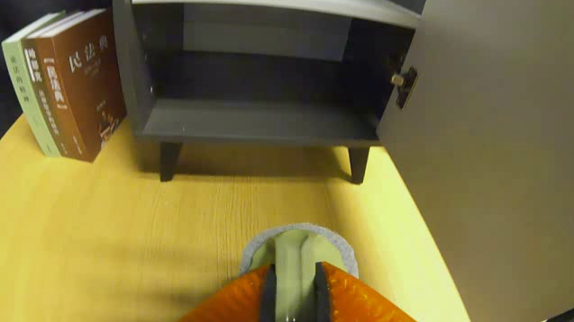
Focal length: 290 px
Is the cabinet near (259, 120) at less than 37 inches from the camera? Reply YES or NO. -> YES
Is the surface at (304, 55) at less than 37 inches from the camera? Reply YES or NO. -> YES
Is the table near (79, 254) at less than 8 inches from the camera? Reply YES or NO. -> NO
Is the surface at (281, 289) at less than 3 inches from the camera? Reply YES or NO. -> NO
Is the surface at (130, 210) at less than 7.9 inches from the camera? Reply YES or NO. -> NO
